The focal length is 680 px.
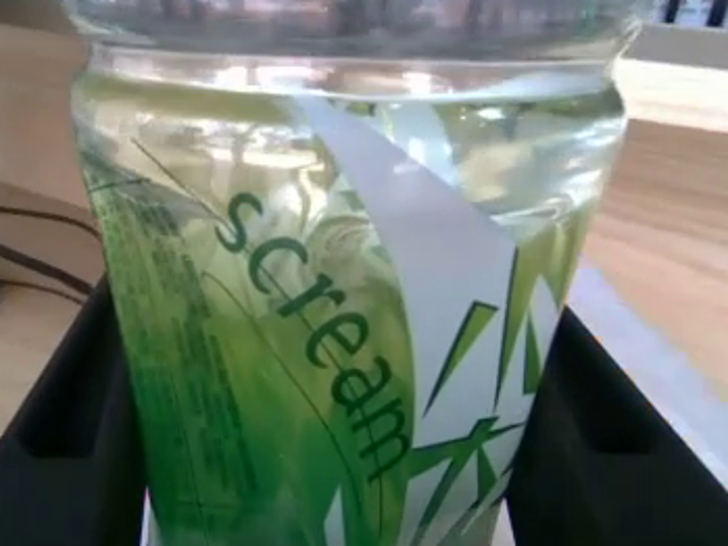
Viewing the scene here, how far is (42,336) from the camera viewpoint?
0.32 m

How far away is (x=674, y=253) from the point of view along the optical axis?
0.31 meters

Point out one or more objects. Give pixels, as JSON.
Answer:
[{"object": "bottle", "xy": [347, 278]}]

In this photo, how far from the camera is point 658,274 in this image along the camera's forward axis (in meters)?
0.32

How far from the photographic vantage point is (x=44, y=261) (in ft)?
1.24

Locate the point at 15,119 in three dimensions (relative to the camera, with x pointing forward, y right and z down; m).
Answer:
(0.443, -0.242, -0.107)

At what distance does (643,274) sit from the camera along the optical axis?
1.053 feet

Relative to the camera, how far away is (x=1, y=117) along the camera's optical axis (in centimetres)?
44.6

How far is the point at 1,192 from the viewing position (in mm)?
454

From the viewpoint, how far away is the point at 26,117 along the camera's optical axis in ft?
1.45
